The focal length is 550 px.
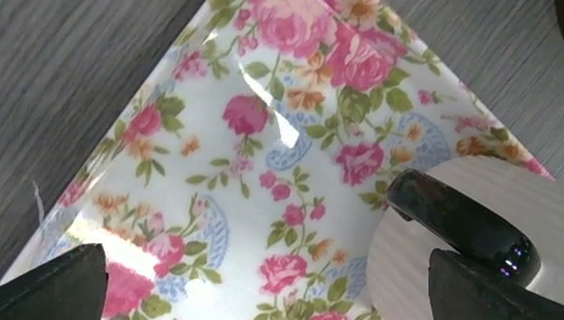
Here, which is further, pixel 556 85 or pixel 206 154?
pixel 556 85

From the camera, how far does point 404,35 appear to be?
190 mm

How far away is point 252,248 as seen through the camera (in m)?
0.212

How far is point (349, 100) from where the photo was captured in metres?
0.206

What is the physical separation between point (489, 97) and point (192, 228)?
0.131 metres

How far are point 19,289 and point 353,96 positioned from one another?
0.444 ft

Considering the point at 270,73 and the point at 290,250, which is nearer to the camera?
the point at 270,73

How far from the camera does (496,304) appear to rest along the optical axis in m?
0.103

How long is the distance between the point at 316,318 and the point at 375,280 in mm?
36

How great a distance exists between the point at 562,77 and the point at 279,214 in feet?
0.445

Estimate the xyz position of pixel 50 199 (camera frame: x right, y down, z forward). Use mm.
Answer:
(-78, 13, 185)

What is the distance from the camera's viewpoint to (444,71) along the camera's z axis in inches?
7.81

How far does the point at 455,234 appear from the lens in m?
0.134

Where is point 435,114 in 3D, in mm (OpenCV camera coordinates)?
(61, -18, 220)

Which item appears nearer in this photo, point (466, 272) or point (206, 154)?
point (466, 272)

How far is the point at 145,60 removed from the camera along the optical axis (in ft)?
0.591

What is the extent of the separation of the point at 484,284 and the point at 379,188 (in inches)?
4.41

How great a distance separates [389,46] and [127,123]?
0.094 meters

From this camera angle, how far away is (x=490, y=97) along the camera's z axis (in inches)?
9.04

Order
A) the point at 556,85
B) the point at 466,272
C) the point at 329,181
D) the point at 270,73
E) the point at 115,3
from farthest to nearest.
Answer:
the point at 556,85
the point at 329,181
the point at 270,73
the point at 115,3
the point at 466,272

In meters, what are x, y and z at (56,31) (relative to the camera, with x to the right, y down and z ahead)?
(-0.068, -0.039, 0.169)

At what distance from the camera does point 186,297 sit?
210mm

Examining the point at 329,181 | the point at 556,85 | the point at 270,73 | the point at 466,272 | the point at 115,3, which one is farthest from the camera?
the point at 556,85
